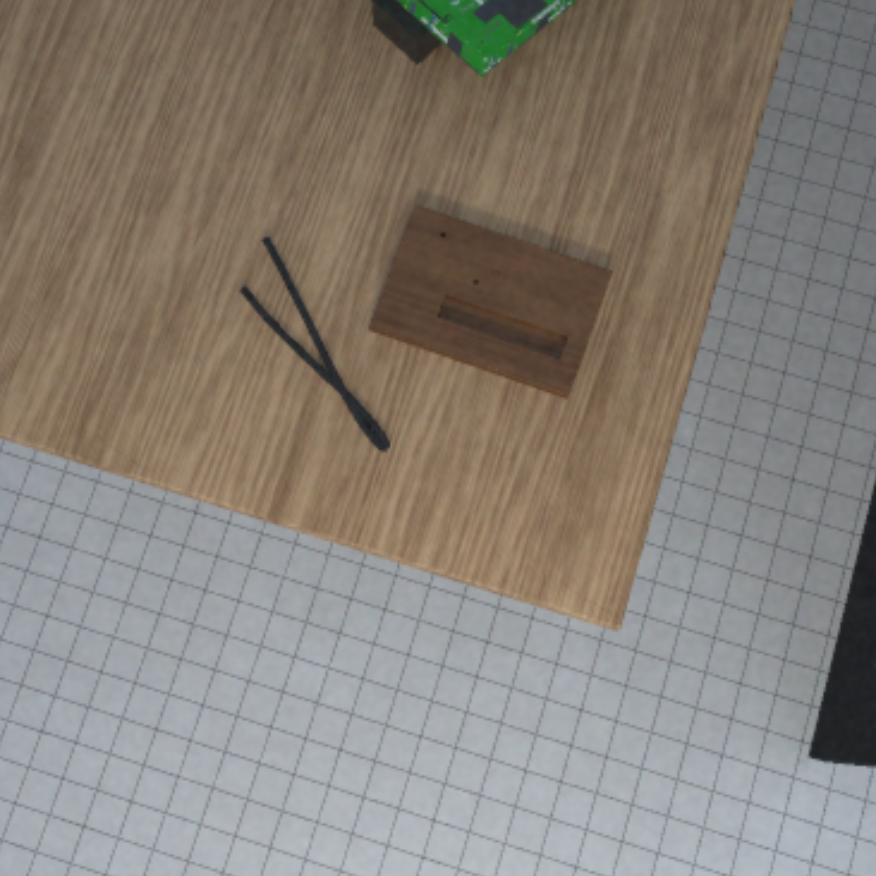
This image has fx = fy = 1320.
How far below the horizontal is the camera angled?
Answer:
78 deg
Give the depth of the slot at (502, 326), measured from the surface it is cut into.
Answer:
0.009 m
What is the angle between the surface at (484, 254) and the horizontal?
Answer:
0 deg
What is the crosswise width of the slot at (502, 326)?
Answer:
0.020 m
